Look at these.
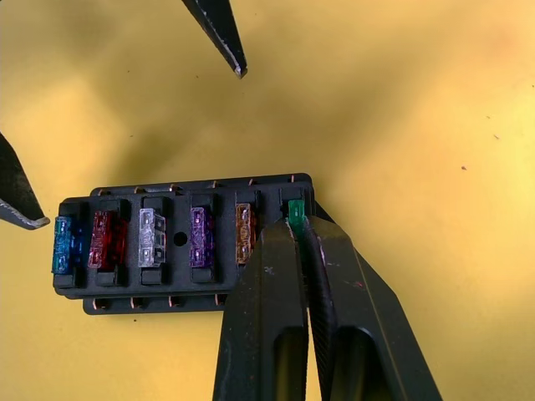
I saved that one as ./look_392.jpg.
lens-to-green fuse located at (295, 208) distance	11.0cm.
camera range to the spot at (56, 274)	11.4cm.
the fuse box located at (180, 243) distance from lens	12.1cm.
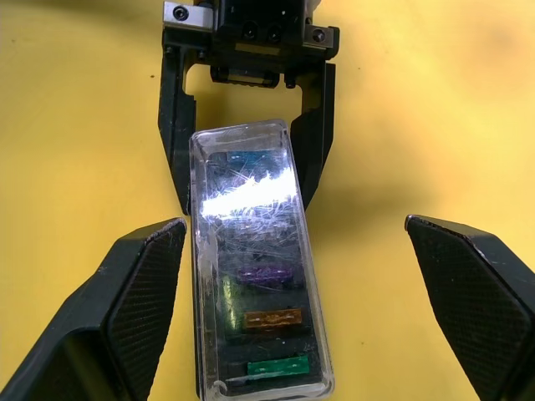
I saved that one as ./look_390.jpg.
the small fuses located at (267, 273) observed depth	11.3cm.
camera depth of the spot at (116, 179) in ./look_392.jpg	14.8cm.
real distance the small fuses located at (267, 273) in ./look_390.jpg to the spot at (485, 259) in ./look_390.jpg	6.6cm.
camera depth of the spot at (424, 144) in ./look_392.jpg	13.7cm.
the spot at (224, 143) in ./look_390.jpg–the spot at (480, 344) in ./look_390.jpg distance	10.4cm.
